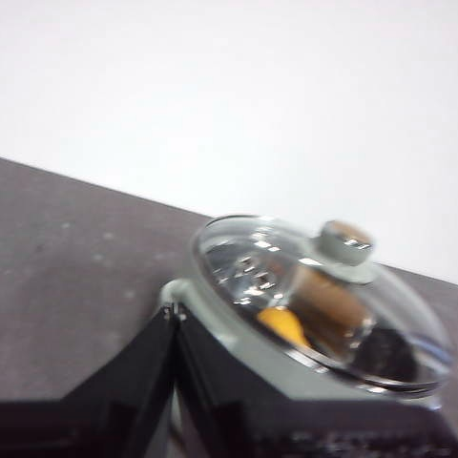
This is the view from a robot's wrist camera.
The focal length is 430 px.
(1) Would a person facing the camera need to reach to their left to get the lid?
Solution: yes
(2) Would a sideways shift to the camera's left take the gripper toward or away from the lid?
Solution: away from
